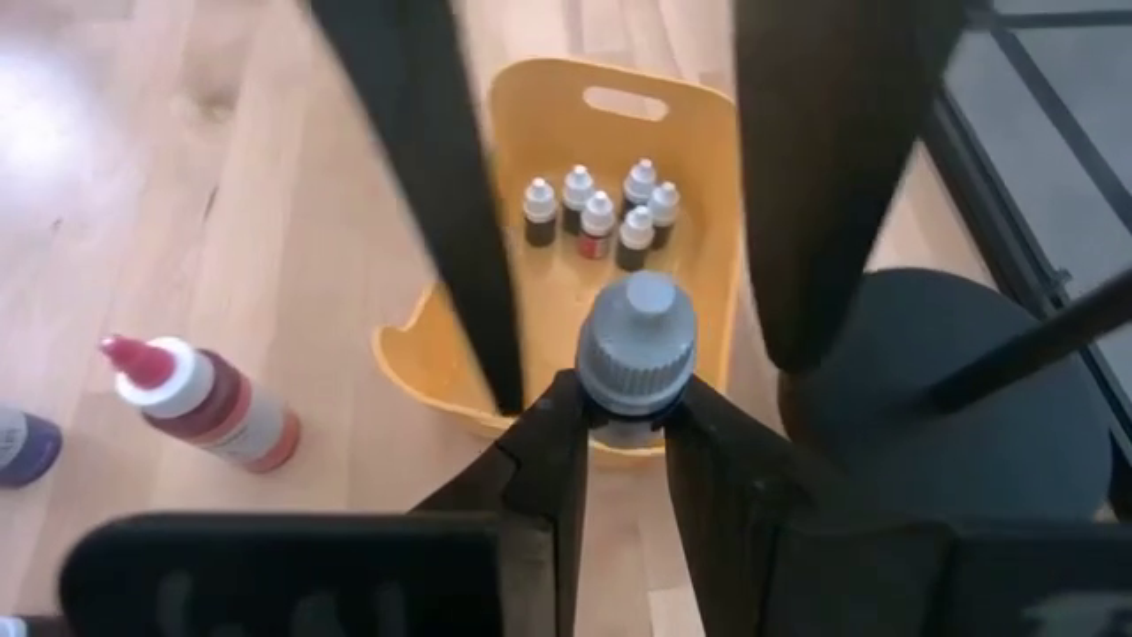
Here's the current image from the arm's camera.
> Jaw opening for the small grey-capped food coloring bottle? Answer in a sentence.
A grasp on the small grey-capped food coloring bottle requires a jaw opening of about 1.8 centimeters.
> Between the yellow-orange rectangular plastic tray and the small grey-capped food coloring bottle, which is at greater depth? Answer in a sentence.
Depth comparison of the yellow-orange rectangular plastic tray and the small grey-capped food coloring bottle: the farther is the yellow-orange rectangular plastic tray.
